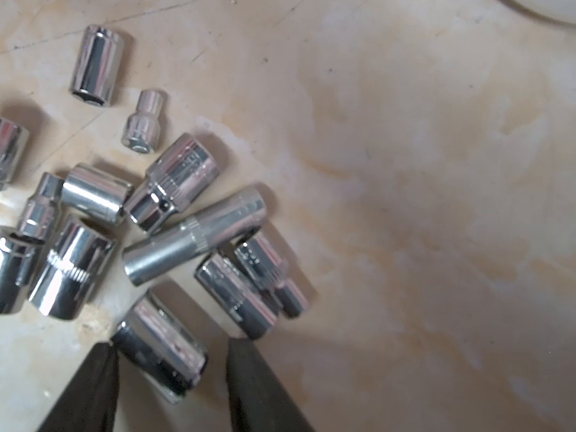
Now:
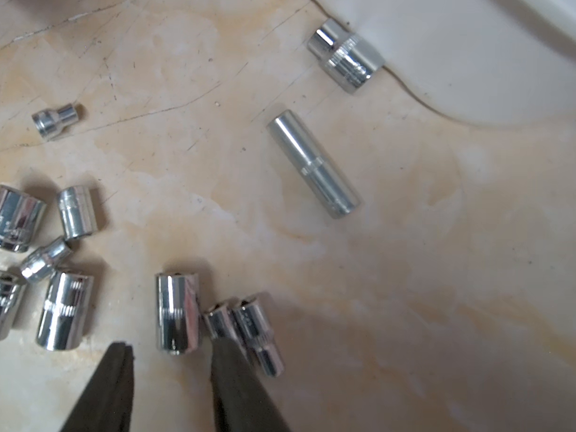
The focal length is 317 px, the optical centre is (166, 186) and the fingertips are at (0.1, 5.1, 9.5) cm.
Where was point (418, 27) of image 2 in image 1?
out of view
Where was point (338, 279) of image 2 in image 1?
[379, 225]
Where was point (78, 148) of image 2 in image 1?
[54, 57]
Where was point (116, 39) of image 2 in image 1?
out of view
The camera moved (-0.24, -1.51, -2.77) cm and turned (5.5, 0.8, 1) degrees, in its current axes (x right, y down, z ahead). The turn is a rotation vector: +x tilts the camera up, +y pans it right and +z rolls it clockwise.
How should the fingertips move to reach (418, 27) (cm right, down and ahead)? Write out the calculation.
Match in image 1: out of view, so can't triangulate
Depth by eye: about 11.1 cm
Right of the camera: about 8.8 cm
Down from the camera: about -5.2 cm
Offset = (right, down, depth) - fingertips = (8.8, -5.2, 11.1) - (0.1, 5.1, 9.5) = (8.7, -10.3, 1.6) cm
If I closed now, would that point be between the fingertips? no
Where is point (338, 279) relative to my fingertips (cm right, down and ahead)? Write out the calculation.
Match in image 1: (379, 225)
Lens distortion: small
Corrected for the turn = (379, 225) rotated by (-5.5, -0.8, -1) degrees = (377, 252)
Disparity in x = 377 - 338 = 39 px
Pixels from centre = 377 - 166 = 211 px
Depth = (focal length * move right - pixels from centre * move ahead) / disparity = (317 * (-0.24) - 211 * (-2.77)) / 39 = (-76.08 - (-584.47)) / 39 = 508.39 / 39 = 13.0 cm
Right of the camera: about 7.1 cm
Down from the camera: about 3.6 cm
Offset = (right, down, depth) - fingertips = (7.1, 3.6, 13.0) - (0.1, 5.1, 9.5) = (7.0, -1.5, 3.5) cm
If I closed now, would that point be between the fingertips? no
